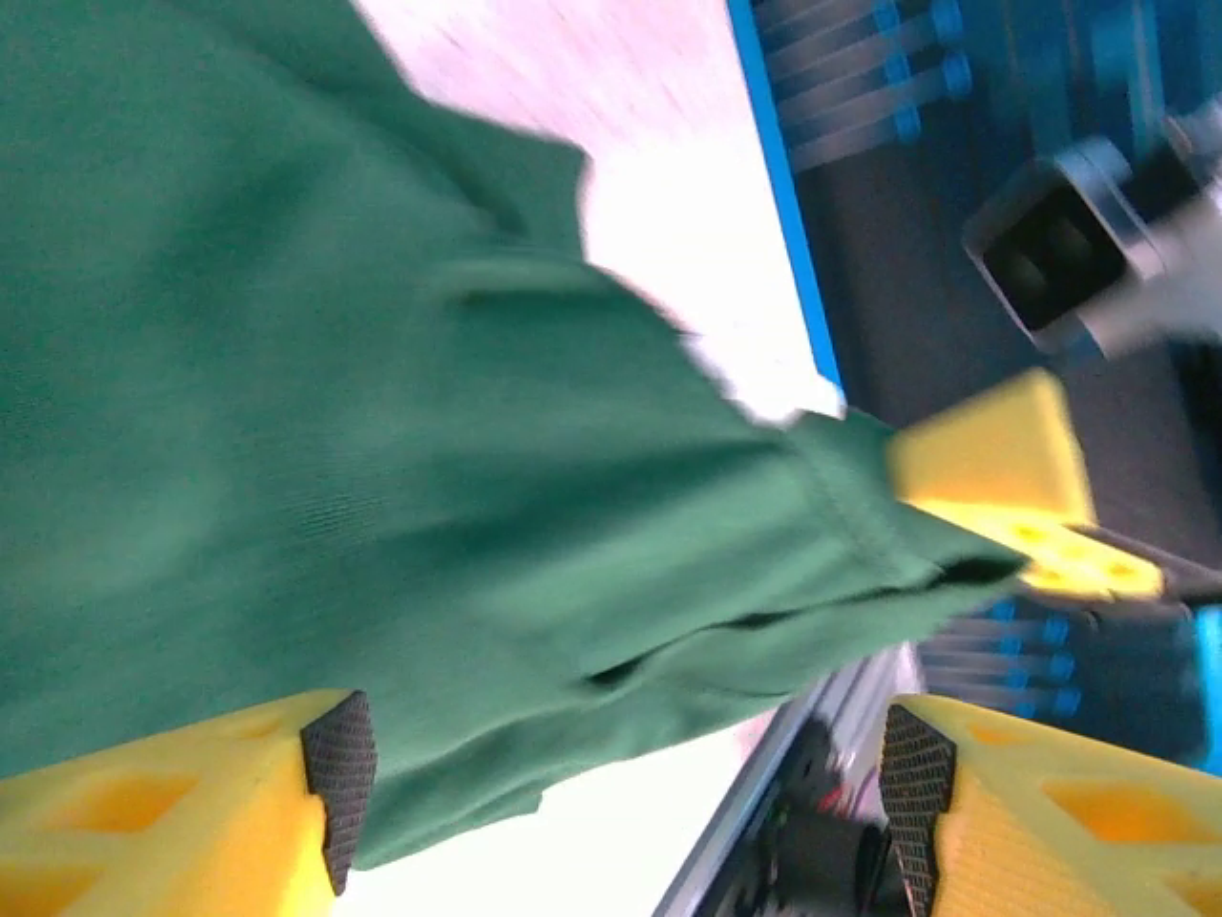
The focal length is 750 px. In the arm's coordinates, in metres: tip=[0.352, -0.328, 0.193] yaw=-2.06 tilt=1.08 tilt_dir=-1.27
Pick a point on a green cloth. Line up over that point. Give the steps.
Green cloth: pixel (340, 434)
Spot straight below the gripper: (112, 661)
Gap right in the image: about 0.047 m
Gap up in the image: about 0.068 m
Image right, in the arm's axes = (cos(yaw), sin(yaw)) = (cos(-2.06), sin(-2.06)) = (-0.470, -0.883)
Image up, in the arm's axes = (-sin(yaw), cos(yaw)) = (0.883, -0.470)
Move = gap right * image right + gap up * image up = 0.047 * (-0.470, -0.883) + 0.068 * (0.883, -0.470) = (0.038, -0.073) m
Target = tip + move = (0.352, -0.328) + (0.038, -0.073) = (0.390, -0.401) m
Distance to move = sqrt(0.038^2 + (-0.073)^2) = 0.082 m
Lined up to begin with (within 0.02 m)? 0.082 >= 0.02, so no
